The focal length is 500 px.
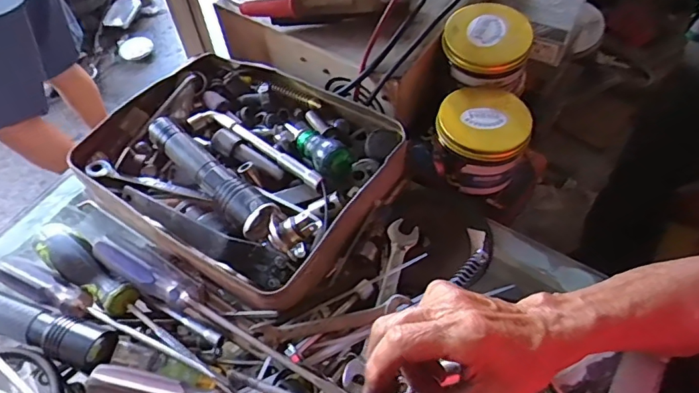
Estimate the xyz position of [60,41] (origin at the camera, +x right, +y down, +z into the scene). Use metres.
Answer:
(-0.740, -0.397, 1.284)

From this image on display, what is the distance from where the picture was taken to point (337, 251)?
40.8 centimetres

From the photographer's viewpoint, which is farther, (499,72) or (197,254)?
(499,72)

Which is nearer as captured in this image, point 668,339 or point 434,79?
point 668,339

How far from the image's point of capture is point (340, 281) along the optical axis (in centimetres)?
40.9

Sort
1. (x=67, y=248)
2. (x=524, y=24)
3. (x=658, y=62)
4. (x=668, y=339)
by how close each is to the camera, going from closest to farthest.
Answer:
(x=668, y=339) < (x=67, y=248) < (x=524, y=24) < (x=658, y=62)

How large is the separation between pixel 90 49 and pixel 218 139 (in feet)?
6.071

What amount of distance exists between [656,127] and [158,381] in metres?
1.052

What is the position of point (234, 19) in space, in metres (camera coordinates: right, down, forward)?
(-0.123, -0.189, 0.536)

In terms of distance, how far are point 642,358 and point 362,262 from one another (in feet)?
0.732

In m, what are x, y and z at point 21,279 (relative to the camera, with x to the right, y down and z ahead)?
(-0.264, 0.067, 0.403)

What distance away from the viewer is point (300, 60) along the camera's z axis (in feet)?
1.688

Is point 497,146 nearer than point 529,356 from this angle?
No

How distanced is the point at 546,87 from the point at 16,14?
111.9 centimetres

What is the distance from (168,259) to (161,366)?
3.40 inches

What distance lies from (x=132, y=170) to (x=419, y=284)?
0.881 feet

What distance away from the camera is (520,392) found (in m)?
0.296

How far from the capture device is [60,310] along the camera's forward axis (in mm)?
392

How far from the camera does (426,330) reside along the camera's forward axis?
277mm

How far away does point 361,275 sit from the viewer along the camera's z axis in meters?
0.412

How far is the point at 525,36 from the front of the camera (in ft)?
1.454

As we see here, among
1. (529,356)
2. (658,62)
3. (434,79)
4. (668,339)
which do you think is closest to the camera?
(529,356)

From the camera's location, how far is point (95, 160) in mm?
442
